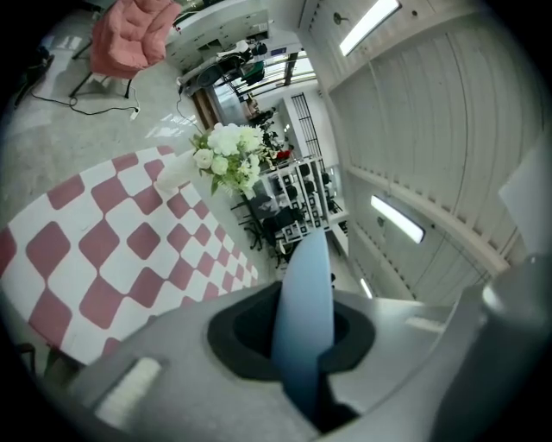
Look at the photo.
(1) Give the pixel coordinates of a bouquet. Answer "none" if you can't see it.
Solution: x=227, y=159
